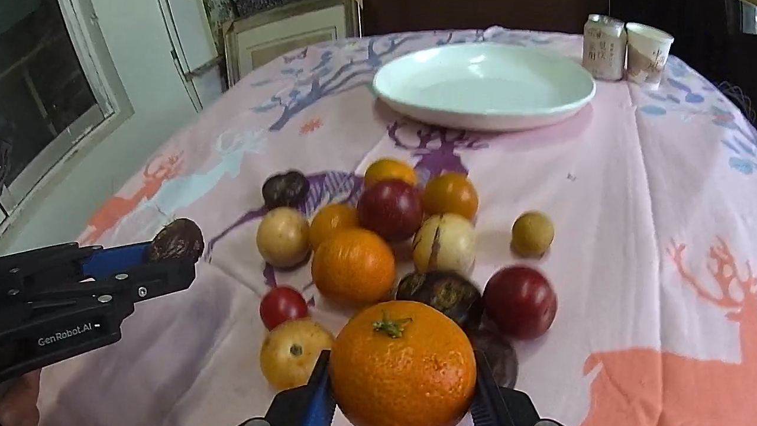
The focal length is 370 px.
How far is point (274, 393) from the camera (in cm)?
18.5
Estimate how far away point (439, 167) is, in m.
0.30
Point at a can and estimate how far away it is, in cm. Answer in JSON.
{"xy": [603, 36], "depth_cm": 36.5}
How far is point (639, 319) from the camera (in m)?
0.18
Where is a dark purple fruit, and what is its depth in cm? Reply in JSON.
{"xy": [284, 189], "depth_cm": 28.6}
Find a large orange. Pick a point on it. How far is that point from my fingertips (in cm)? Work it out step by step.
Where the fingertips would meet: pixel (406, 368), depth ~ 12.9 cm
Large orange: pixel (403, 370), depth ~ 9.3 cm
Forward = object depth - fingertip depth = 9.3 - 12.9 = -3.6 cm
Right of the fingertips ~ -0.1 cm
Down from the fingertips ~ -1.0 cm
Total distance = sqrt(forward**2 + right**2 + down**2) = sqrt((-3.6)**2 + (-0.1)**2 + (-1.0)**2) = 3.7 cm
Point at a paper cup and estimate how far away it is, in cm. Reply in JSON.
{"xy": [649, 44], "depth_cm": 33.4}
